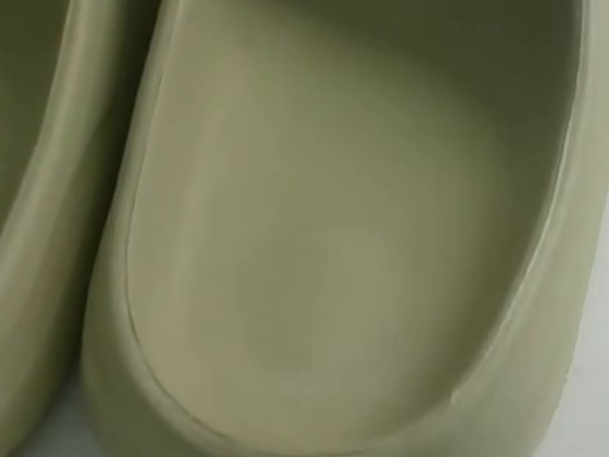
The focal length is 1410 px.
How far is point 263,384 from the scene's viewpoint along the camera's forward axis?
0.832 ft

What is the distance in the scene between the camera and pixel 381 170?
28.4 centimetres

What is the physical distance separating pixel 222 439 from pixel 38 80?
106mm

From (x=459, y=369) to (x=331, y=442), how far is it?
26 millimetres

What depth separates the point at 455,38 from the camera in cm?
29.9

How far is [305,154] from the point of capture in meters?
0.286

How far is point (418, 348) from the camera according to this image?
0.257 m

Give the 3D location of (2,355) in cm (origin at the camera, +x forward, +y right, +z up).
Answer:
(24.7, -5.3, -2.2)

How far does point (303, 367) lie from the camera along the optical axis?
0.256 metres

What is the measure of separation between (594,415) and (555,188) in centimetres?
5.3

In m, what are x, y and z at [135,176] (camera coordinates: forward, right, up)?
(0.263, -0.031, 0.010)

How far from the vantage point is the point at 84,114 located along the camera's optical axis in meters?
0.264

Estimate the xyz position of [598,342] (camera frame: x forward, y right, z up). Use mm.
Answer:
(290, 61, -23)

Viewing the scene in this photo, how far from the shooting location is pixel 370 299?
0.872ft

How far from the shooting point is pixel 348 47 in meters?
0.300
